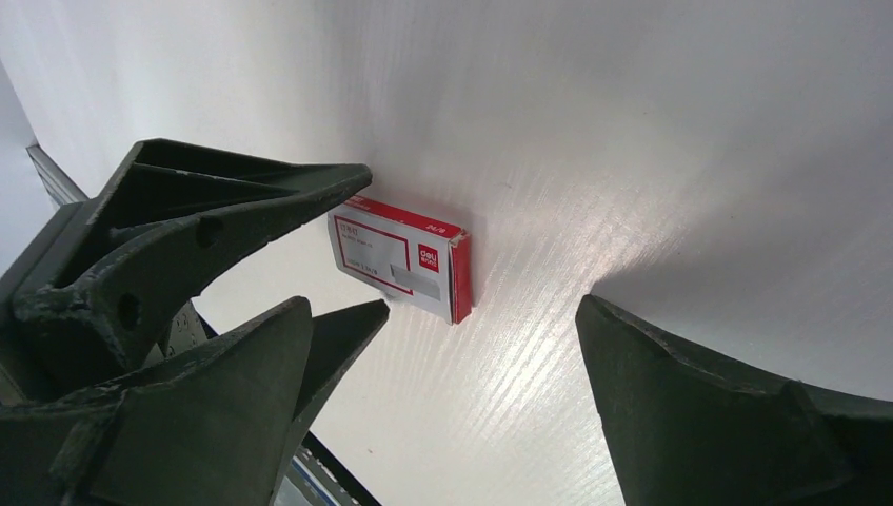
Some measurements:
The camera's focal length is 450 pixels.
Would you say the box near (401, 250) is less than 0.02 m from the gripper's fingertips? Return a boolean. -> False
